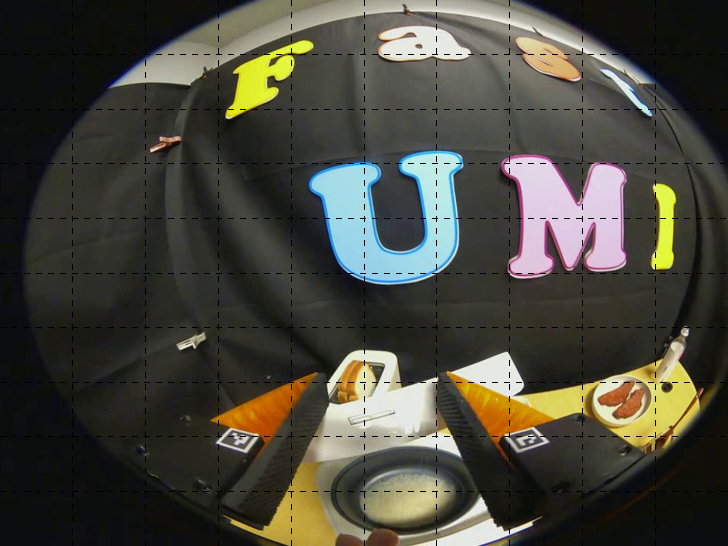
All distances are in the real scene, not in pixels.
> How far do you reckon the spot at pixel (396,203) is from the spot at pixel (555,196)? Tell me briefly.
~35.5 centimetres
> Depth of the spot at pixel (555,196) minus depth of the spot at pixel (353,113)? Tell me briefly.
Looks like -5.6 centimetres.
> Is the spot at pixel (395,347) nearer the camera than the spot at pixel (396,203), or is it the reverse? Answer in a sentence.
The spot at pixel (396,203) sits closer.
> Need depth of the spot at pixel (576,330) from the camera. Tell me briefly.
Roughly 41.9 centimetres from the viewpoint.
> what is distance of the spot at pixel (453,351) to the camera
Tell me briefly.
52.9 centimetres from the camera.
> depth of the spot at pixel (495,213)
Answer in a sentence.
Its depth is about 42.8 centimetres.
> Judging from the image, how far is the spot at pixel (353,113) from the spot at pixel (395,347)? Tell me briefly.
roughly 63.5 centimetres
